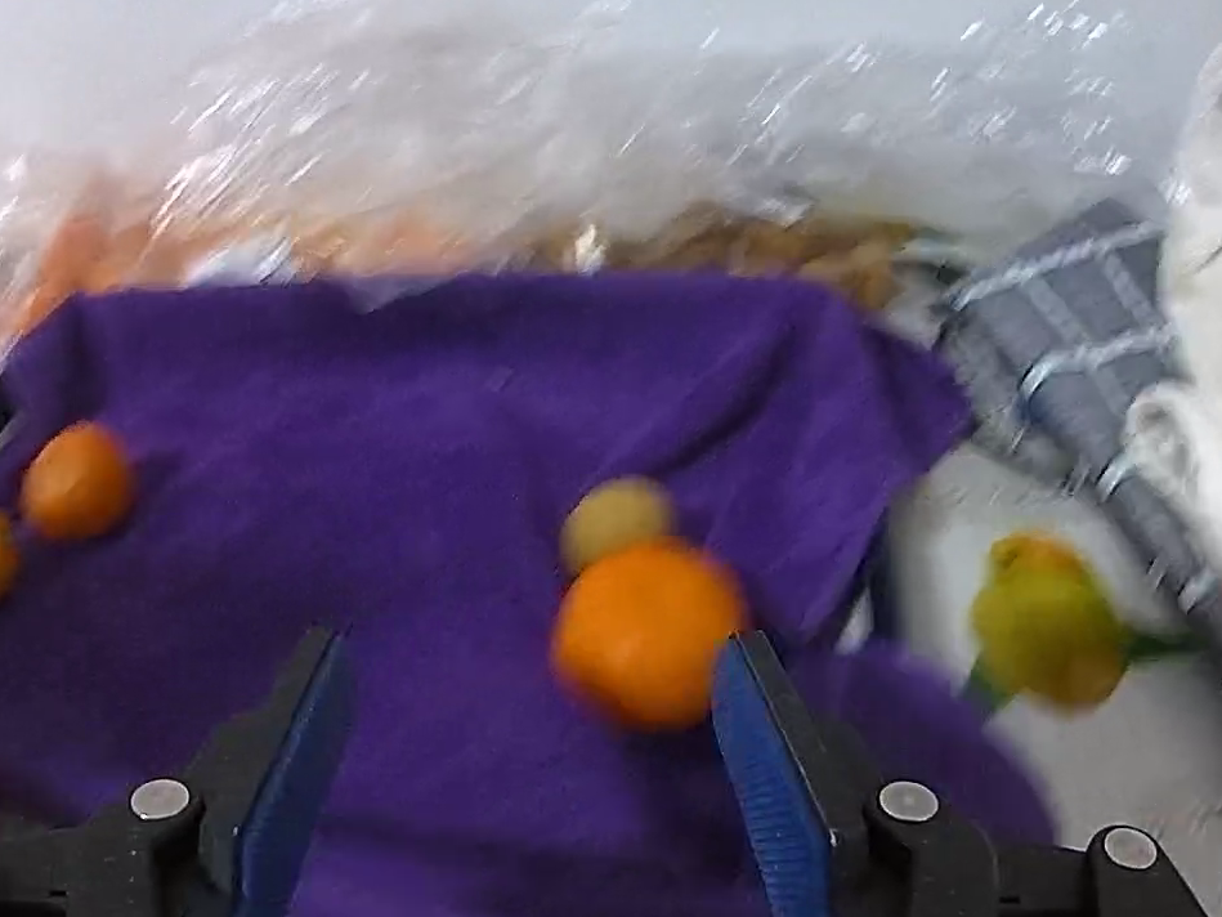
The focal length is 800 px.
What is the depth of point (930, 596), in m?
0.20
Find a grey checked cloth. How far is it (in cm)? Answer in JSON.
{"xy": [1077, 336], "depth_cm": 21.5}
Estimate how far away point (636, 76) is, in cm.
27.1
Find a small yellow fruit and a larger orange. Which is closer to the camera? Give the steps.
Small yellow fruit: at (618, 518), depth ≈ 20.0 cm
Larger orange: at (648, 634), depth ≈ 16.1 cm
Depths: 16.1 < 20.0
Closer to the camera: larger orange
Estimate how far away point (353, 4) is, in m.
0.30
